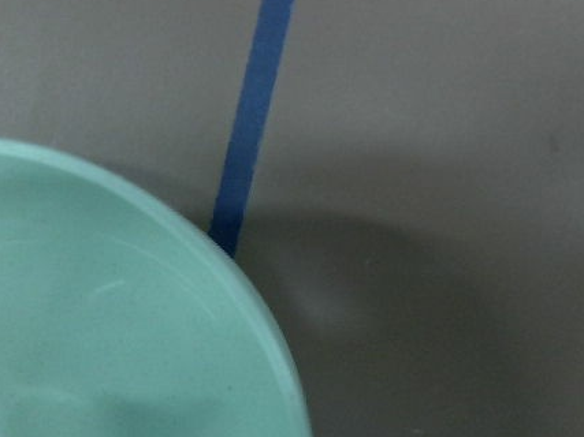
The z-distance from the camera to the spot at (30, 335) is 196 mm.
The z-distance from the camera to the spot at (517, 62) is 184 mm.
The z-distance from the camera to the spot at (421, 43) is 188 mm.
The z-distance from the camera to the spot at (337, 333) is 192 mm.
